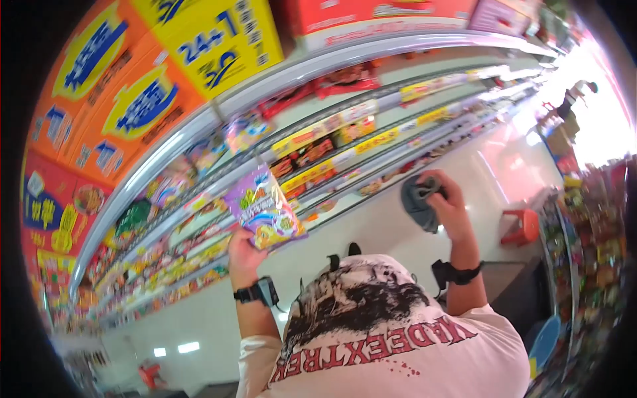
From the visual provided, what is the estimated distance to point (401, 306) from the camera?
285mm

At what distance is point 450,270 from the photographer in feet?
1.198

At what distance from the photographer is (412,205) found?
385 mm

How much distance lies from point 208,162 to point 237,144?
9.9 centimetres

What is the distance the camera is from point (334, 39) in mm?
260

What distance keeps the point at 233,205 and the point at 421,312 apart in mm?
395

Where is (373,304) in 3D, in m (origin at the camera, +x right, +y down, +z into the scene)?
(0.073, 0.170, 0.318)

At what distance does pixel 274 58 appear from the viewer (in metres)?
0.257

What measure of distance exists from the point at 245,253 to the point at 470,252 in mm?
469

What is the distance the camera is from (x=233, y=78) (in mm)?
250

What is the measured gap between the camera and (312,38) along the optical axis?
0.243m

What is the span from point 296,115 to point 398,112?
45.7 centimetres

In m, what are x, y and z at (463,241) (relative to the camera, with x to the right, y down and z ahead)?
(0.243, 0.065, 0.313)

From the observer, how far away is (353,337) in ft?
0.776

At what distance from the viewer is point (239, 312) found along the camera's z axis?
386 millimetres

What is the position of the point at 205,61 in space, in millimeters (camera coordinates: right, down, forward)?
(-180, -207, 194)

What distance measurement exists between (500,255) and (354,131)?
2688mm
